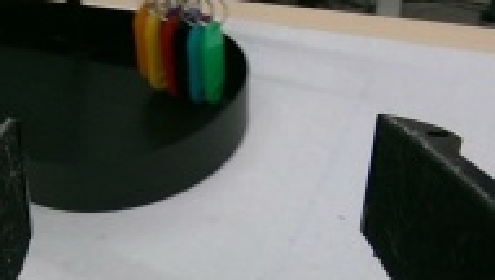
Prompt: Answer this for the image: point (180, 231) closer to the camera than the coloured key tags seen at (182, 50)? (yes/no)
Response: Yes.

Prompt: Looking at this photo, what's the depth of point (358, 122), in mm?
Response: About 319 millimetres.

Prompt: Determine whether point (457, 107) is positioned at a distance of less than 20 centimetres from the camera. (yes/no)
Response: No.

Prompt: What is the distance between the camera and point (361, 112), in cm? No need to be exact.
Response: About 33 centimetres.

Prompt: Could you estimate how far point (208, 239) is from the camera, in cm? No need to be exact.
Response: About 25 centimetres.

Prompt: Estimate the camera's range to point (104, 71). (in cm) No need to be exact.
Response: About 37 centimetres.

